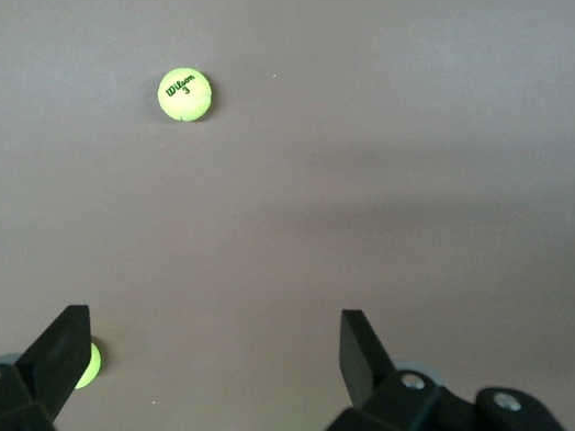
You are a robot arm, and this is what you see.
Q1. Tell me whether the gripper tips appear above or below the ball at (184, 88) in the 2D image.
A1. In the 2D image, the gripper tips are below the ball at (184, 88).

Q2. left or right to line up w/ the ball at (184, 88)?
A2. Confirmed: left.

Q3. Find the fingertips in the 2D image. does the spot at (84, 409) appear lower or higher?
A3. In the 2D image, the spot at (84, 409) appears lower than the fingertips.

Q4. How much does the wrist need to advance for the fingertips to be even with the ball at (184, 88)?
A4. Roughly 37.5 cm ahead of the tips.

